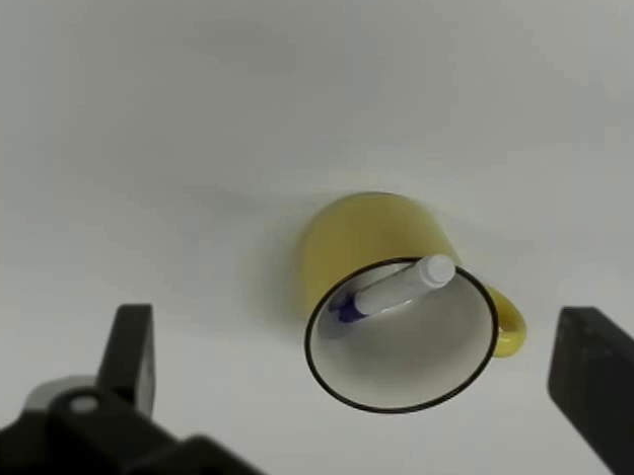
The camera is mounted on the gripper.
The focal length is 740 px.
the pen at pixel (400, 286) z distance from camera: 366 millimetres
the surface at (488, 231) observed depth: 453 millimetres
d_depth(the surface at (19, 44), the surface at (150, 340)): 221 millimetres
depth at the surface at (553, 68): 408 millimetres
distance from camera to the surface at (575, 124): 426 millimetres
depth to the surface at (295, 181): 421 millimetres
